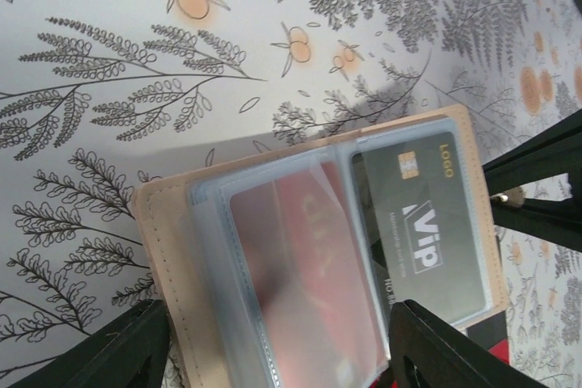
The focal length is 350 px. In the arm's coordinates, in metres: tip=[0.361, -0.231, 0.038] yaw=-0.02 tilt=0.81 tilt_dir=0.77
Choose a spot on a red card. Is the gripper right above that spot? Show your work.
Red card: at (302, 259)
Where the gripper would land: (259, 312)
Gap right in the image ≈ 0.018 m
Gap up in the image ≈ 0.014 m
Image right, in the arm's axes = (cos(yaw), sin(yaw)) = (cos(-0.02), sin(-0.02)) = (1.000, -0.020)
Image up, in the arm's axes = (-sin(yaw), cos(yaw)) = (0.020, 1.000)
Move = gap right * image right + gap up * image up = 0.018 * (1.000, -0.020) + 0.014 * (0.020, 1.000) = (0.018, 0.014) m
Target = tip + move = (0.361, -0.231) + (0.018, 0.014) = (0.379, -0.217) m
Distance to move = sqrt(0.018^2 + 0.014^2) = 0.023 m
Lined up (within 0.02 m)? 0.023 >= 0.02, so no
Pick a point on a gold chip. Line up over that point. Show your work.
Gold chip: at (408, 165)
Where the gripper would land: (259, 312)
Gap right in the image ≈ 0.075 m
Gap up in the image ≈ 0.051 m
Image right, in the arm's axes = (cos(yaw), sin(yaw)) = (cos(-0.02), sin(-0.02)) = (1.000, -0.020)
Image up, in the arm's axes = (-sin(yaw), cos(yaw)) = (0.020, 1.000)
Move = gap right * image right + gap up * image up = 0.075 * (1.000, -0.020) + 0.051 * (0.020, 1.000) = (0.076, 0.049) m
Target = tip + move = (0.361, -0.231) + (0.076, 0.049) = (0.437, -0.182) m
Distance to move = sqrt(0.076^2 + 0.049^2) = 0.090 m
Lined up to begin with (within 0.02 m)? 0.090 >= 0.02, so no
